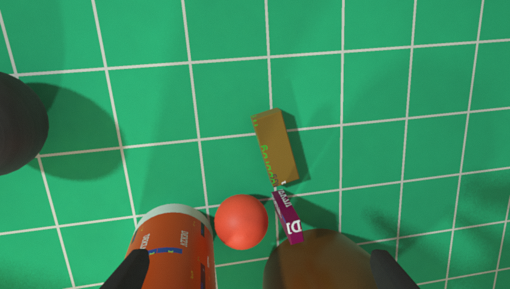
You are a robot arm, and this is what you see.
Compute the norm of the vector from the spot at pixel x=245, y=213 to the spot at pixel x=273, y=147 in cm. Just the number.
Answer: 5.4
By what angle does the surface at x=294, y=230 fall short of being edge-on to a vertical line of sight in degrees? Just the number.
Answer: 90
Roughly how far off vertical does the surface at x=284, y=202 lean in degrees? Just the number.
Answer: 0
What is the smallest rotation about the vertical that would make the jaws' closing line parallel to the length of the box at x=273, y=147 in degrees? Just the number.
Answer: 74
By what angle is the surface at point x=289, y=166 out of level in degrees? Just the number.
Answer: 0
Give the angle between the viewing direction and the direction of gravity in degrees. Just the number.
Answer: 19
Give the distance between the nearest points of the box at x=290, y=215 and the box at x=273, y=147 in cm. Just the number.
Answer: 1.1
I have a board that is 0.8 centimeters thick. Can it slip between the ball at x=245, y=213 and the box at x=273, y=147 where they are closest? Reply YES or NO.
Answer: YES.
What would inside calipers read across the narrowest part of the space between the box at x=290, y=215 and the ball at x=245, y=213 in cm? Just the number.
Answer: 0.9
